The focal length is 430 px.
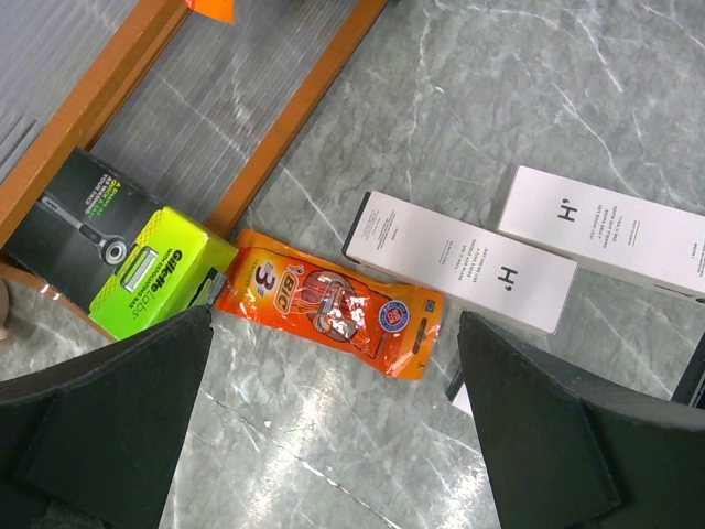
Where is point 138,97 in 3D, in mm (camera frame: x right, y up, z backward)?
(-214, 171, -430)

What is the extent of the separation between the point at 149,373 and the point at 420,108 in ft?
1.150

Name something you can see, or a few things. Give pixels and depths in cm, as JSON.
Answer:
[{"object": "shelf rail", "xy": [297, 110], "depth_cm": 38.0}]

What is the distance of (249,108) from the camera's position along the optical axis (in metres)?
0.411

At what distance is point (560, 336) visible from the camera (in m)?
0.339

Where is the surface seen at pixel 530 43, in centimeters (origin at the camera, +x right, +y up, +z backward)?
(16.4, 20.4, -38.9)

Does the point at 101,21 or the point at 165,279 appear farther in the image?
the point at 101,21

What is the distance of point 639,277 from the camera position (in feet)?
1.033

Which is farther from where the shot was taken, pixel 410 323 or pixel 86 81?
pixel 410 323

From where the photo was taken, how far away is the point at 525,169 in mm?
334

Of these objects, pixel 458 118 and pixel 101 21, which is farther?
pixel 101 21

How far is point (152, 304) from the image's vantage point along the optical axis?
302 millimetres

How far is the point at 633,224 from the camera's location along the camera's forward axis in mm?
315

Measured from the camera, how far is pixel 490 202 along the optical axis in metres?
0.366

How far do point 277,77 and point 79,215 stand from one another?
216mm

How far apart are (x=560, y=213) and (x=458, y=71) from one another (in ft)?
0.545

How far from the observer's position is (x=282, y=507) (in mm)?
340

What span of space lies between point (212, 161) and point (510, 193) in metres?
0.268
